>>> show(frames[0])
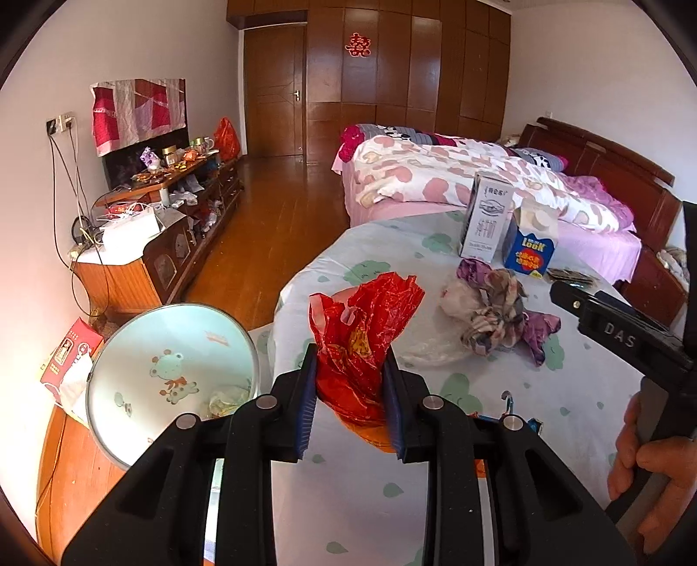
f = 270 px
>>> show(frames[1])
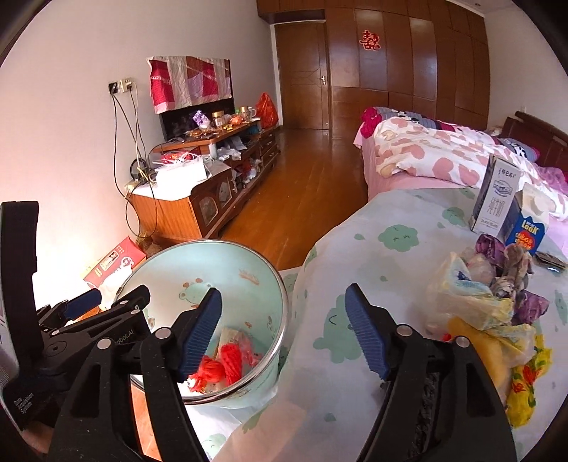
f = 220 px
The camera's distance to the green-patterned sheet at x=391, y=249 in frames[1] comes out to 24 cm.
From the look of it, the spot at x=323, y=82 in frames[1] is 301 cm from the camera.
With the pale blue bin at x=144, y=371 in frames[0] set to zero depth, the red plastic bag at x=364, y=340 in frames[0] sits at -17 cm.
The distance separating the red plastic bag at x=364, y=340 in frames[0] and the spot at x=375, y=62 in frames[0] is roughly 346 cm.
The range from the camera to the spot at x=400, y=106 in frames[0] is 270 cm.
